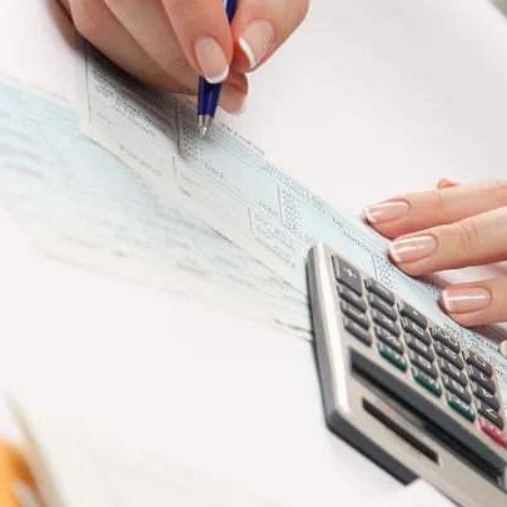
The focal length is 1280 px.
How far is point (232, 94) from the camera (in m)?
0.449
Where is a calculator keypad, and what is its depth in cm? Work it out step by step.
Pixel: (421, 349)
Opposite edges: (333, 267), (506, 435)
Size in pixels = sqrt((506 - 333)^2 + (435 - 267)^2) = 241 px
Physical size ≈ 7.6 cm
Distance from the camera = focal length * physical size / size in pixels = 1280 * 7.6 / 241 = 40.4 cm
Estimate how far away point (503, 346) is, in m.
0.457
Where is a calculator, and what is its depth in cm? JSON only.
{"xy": [413, 396], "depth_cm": 38.6}
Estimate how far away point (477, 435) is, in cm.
38.9
